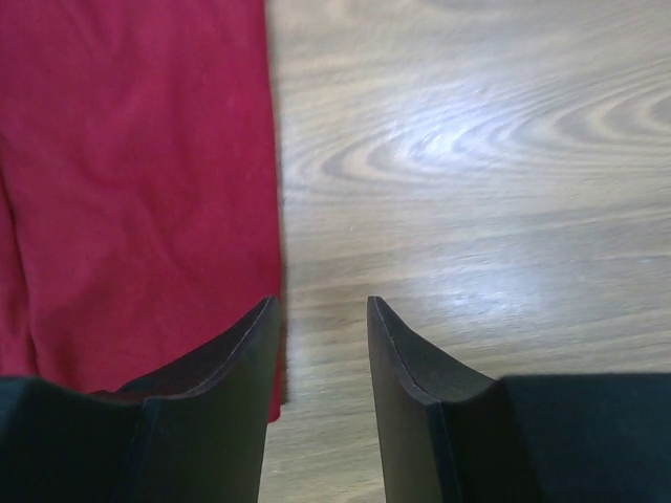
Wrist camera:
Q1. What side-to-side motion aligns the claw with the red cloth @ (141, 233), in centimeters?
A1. left 8.9

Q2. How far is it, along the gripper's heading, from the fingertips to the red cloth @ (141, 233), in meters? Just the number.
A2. 0.055

